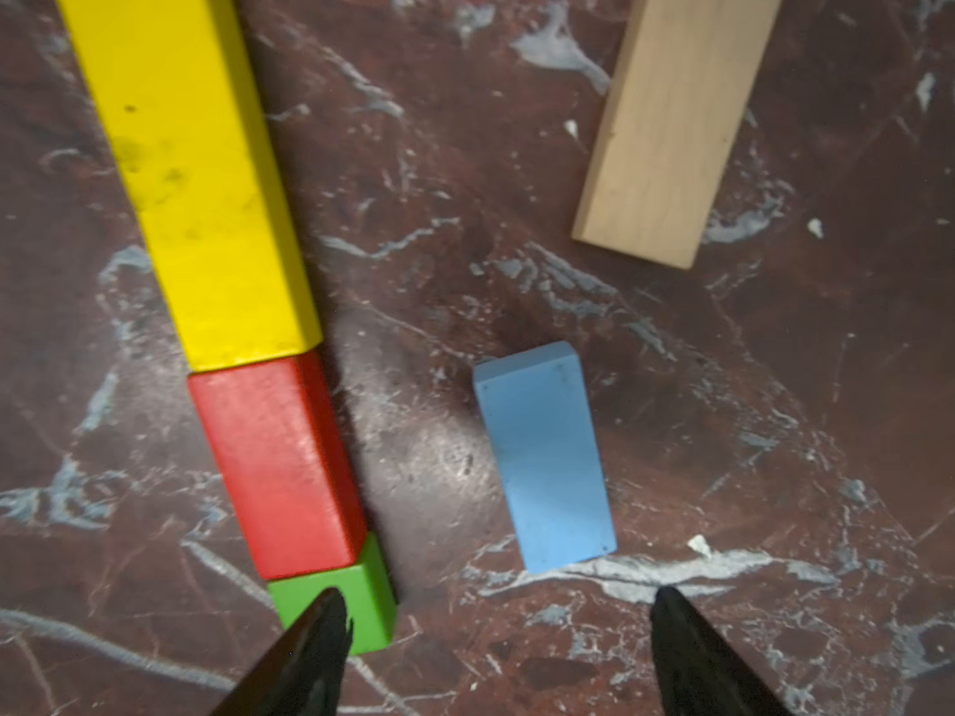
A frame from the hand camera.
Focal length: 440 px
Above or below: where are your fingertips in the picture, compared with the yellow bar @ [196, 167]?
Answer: In the picture, the fingertips are below the yellow bar @ [196, 167].
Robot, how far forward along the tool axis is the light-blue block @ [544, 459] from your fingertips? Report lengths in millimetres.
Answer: 36 mm forward.
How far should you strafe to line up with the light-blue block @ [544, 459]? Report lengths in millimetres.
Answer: Roughly 13 mm to the right for the light-blue block @ [544, 459].
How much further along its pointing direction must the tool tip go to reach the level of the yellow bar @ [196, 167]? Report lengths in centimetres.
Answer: 4.4 cm more.
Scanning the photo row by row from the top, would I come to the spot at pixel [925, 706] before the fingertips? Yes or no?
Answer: No.
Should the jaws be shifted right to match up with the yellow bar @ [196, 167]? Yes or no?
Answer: No.
